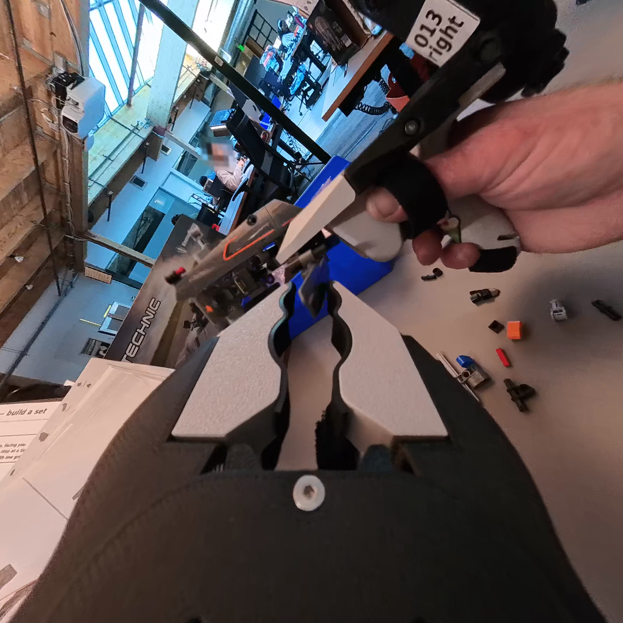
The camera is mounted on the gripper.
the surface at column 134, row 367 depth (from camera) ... 364 millimetres
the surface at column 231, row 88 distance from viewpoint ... 2890 millimetres
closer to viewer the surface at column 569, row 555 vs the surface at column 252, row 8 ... The surface at column 569, row 555
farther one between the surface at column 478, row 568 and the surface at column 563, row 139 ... The surface at column 563, row 139
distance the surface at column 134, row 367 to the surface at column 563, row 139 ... 462 millimetres
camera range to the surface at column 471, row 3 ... 131 millimetres
